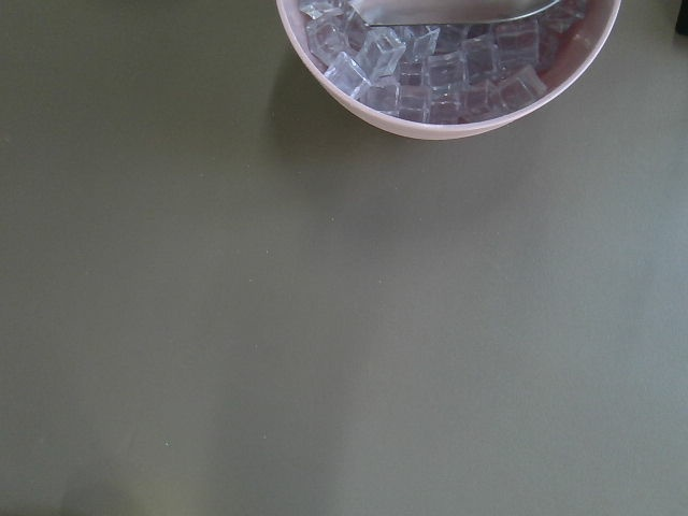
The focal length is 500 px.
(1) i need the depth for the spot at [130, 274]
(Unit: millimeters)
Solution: 370 millimeters.
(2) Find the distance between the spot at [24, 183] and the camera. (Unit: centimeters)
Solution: 38.1 centimeters.
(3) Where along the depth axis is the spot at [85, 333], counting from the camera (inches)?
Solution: 14.5 inches.
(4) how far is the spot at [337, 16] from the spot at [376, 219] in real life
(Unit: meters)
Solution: 0.138 meters.
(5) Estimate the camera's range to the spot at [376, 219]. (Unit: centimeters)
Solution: 36.5 centimeters.
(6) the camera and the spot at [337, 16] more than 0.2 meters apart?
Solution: Yes.
